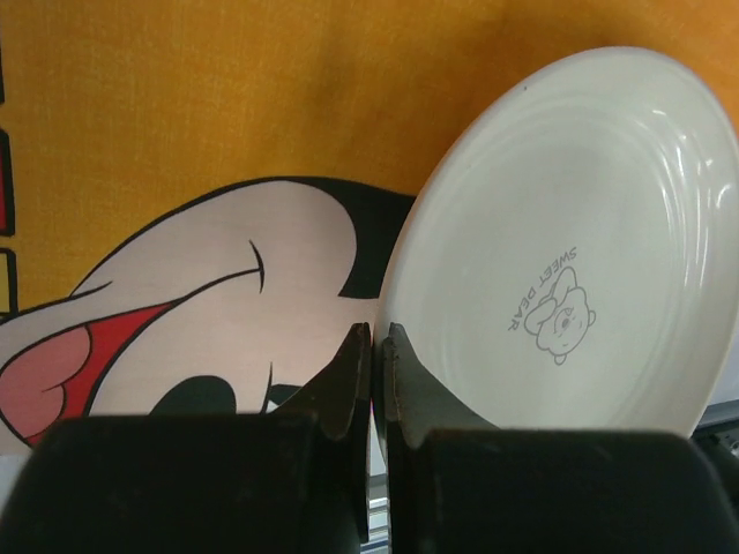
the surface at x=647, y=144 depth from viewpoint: 0.18 m
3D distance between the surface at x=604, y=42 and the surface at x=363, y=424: 0.18 m
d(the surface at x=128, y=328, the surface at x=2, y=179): 0.07 m
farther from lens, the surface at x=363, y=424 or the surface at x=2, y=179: the surface at x=2, y=179
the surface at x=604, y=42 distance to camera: 0.18 m
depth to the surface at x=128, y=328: 0.17 m
